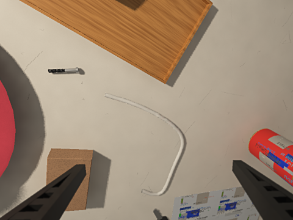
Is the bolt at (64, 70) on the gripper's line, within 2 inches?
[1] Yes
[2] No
2
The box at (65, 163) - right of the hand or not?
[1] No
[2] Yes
1
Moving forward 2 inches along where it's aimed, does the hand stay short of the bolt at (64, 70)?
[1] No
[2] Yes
2
